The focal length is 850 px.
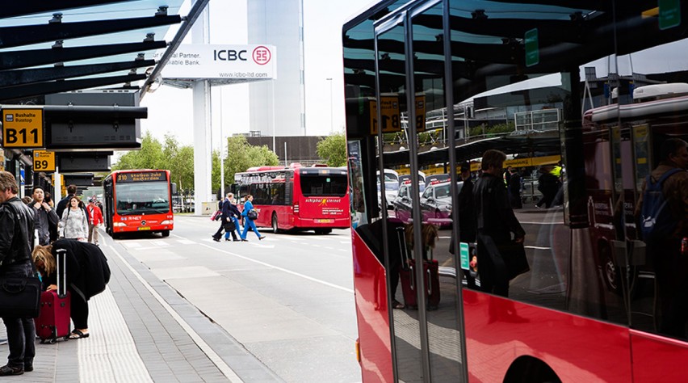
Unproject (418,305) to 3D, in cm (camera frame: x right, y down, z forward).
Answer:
(41, 63, 468)

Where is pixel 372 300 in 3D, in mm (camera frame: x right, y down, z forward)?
(188, 717, 5559)

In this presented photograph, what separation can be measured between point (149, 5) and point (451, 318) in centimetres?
693

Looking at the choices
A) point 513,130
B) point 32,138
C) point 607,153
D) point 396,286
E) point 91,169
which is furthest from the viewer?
point 91,169

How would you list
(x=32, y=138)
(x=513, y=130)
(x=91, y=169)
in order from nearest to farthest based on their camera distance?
(x=513, y=130)
(x=32, y=138)
(x=91, y=169)

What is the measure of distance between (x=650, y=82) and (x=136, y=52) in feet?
36.9

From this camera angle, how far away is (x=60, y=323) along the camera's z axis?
10211 millimetres

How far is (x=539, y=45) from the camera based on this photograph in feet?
11.0

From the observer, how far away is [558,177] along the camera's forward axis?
3.24 metres

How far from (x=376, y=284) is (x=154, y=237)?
38.1 meters

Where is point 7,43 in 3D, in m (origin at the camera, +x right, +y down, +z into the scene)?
(-4.06, -1.79, 10.24)

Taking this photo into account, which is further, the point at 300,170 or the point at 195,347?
the point at 300,170

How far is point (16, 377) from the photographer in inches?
315

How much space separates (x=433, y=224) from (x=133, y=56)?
33.2 ft

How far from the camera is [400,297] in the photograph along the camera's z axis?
4.99 meters

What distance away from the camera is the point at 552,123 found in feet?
10.7

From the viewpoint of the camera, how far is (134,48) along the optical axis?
12.4 m

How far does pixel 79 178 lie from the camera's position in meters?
54.9

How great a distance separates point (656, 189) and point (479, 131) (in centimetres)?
122

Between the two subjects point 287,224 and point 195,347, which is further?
point 287,224

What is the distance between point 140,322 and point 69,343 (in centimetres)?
180

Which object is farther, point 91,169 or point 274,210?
point 274,210

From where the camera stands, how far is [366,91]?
5.43 m
